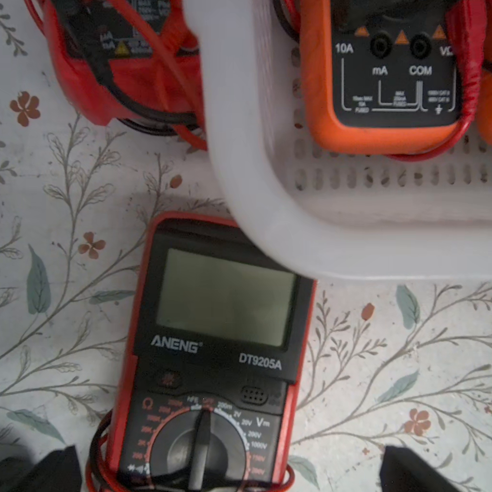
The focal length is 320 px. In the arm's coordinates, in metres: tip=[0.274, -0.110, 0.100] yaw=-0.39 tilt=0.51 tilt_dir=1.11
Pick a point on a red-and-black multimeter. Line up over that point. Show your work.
Red-and-black multimeter: pixel (199, 435)
Going straight down, the gripper lands at: (221, 402)
Gap right in the picture ~ -0.010 m
Gap up in the picture ~ -0.013 m
Picture right, in the arm's axes = (cos(yaw), sin(yaw)) = (cos(-0.39), sin(-0.39)) = (0.925, -0.380)
Picture up, in the arm's axes = (-sin(yaw), cos(yaw)) = (0.380, 0.925)
Move = gap right * picture right + gap up * picture up = -0.010 * (0.925, -0.380) + (-0.013) * (0.380, 0.925) = (-0.014, -0.008) m
New position = tip + move = (0.274, -0.110) + (-0.014, -0.008) = (0.260, -0.118) m
Length of the move = sqrt((-0.014)**2 + (-0.008)**2) = 0.016 m
Lined up before the move (within 0.02 m)? 0.016 < 0.02, so yes
